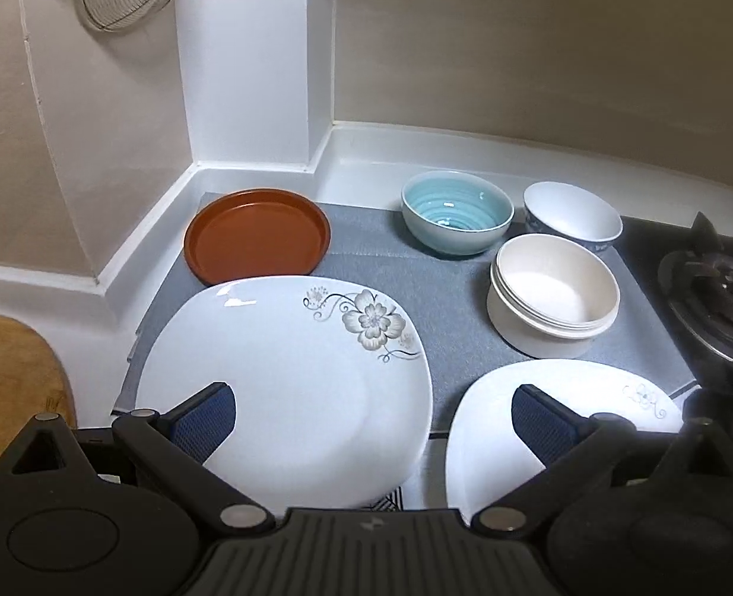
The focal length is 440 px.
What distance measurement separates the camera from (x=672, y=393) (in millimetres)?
304

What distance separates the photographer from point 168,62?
37.9cm

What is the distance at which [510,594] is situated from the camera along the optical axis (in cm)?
4.4

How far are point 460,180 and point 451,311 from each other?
17.3 centimetres

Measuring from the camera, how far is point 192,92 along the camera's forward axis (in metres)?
0.428

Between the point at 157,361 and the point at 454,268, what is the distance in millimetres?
289

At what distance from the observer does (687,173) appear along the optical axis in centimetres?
56.7

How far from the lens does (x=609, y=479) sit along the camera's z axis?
7.0 cm

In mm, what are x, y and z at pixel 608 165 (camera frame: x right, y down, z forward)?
(360, -197, 570)

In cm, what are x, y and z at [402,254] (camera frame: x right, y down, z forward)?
(3.6, -4.4, 45.1)

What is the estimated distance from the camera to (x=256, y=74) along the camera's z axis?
41.5 centimetres

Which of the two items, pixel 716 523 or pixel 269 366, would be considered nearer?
pixel 716 523

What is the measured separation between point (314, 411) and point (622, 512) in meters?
0.275

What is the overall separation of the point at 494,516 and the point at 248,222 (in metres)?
0.437

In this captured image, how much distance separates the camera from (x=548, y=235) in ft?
1.309

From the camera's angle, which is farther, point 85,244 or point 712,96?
point 712,96

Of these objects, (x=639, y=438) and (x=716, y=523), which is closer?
(x=716, y=523)

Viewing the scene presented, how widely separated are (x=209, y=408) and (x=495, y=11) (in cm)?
56.1

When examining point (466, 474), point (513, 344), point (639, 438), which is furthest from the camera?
point (513, 344)

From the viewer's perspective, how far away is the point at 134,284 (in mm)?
375

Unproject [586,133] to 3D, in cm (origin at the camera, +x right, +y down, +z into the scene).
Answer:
(31.9, -23.9, 55.7)

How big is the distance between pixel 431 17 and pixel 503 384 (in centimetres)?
45.0

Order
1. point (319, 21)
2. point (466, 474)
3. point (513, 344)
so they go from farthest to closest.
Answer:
point (319, 21) > point (513, 344) > point (466, 474)
